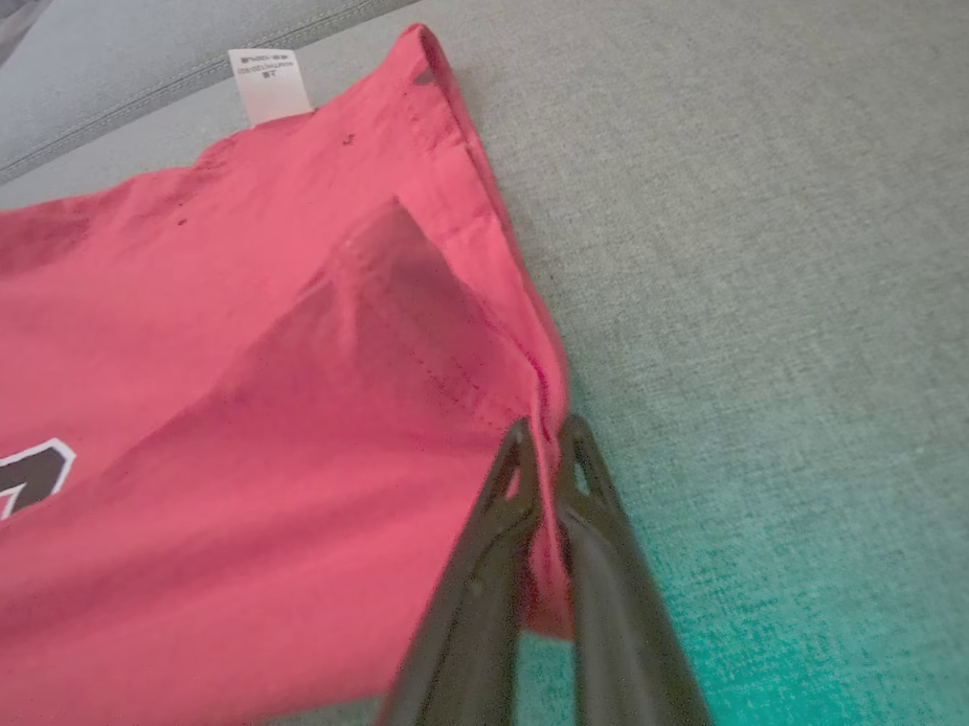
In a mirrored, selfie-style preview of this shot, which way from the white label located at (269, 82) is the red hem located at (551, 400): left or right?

left

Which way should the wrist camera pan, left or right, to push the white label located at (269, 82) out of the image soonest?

right

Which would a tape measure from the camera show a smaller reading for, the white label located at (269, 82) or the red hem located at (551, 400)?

the red hem

